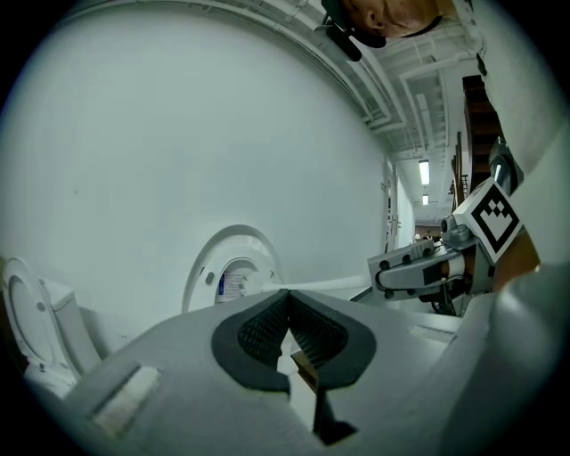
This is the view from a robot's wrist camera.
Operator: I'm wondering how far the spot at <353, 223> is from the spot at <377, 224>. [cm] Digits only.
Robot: 65.1
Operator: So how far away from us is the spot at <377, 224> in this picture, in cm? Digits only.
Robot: 144.3
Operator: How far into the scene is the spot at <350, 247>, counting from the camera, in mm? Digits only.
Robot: 1057
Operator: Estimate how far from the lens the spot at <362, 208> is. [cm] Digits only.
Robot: 116.7
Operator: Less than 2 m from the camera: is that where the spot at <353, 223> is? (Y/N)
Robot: Y
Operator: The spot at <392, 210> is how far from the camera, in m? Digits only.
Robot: 1.734
